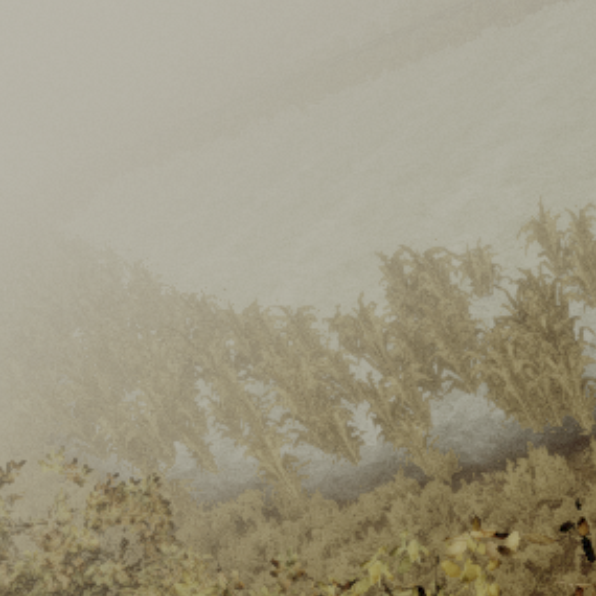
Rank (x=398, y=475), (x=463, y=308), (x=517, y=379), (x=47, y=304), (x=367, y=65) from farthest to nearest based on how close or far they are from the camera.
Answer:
(x=367, y=65)
(x=47, y=304)
(x=463, y=308)
(x=398, y=475)
(x=517, y=379)

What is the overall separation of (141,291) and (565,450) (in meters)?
14.4

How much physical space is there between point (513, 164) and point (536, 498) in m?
13.2

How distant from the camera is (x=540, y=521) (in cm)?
819

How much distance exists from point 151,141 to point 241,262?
30.0 m

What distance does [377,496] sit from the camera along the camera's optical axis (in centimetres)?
977

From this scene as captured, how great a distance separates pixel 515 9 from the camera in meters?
30.4

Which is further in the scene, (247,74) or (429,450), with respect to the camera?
(247,74)

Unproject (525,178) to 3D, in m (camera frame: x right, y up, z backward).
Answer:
(6.47, 3.36, -18.09)

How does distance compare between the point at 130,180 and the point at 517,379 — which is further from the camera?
the point at 130,180

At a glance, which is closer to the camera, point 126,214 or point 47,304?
point 47,304

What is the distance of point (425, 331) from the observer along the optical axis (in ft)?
40.0

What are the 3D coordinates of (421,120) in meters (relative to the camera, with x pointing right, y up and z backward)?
(5.29, 7.42, -27.55)

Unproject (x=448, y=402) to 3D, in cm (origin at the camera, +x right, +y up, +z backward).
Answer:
(269, -184, -1147)

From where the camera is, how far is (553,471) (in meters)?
8.16

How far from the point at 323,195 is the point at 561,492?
18.9 m

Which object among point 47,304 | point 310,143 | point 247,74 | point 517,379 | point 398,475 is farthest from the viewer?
point 247,74

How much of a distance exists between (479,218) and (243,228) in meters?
12.0

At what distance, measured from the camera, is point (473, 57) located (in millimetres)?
31694

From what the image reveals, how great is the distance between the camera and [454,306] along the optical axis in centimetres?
1230
